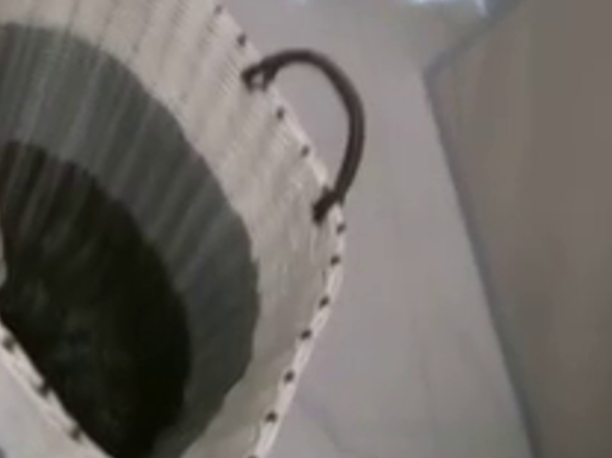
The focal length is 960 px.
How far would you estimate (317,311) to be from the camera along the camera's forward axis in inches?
27.15

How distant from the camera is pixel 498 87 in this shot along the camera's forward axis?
1.473 m

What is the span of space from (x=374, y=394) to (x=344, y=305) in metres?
0.126

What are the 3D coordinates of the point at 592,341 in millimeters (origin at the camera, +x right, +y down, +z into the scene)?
(365, 143, 1255)

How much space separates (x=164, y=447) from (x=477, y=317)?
64.2 cm

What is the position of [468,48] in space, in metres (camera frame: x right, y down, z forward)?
(0.258, -0.291, 1.543)

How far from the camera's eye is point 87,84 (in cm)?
95.0

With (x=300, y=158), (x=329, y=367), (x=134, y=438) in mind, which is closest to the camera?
(x=300, y=158)

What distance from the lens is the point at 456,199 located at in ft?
4.872

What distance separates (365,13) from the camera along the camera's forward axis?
159.2 cm

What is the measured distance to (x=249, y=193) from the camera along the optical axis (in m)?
0.852

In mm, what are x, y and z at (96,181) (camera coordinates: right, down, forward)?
(-228, -52, 1015)

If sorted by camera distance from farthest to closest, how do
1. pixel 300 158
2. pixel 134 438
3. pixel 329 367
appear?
pixel 329 367 → pixel 134 438 → pixel 300 158

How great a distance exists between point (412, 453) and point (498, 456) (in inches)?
5.22

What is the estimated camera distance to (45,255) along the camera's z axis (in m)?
1.035

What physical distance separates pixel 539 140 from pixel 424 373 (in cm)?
37.8

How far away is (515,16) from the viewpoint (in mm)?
1473

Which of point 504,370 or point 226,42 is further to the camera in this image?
point 504,370

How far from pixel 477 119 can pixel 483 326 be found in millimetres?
328

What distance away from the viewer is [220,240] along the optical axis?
90.5 centimetres

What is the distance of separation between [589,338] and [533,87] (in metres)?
0.385
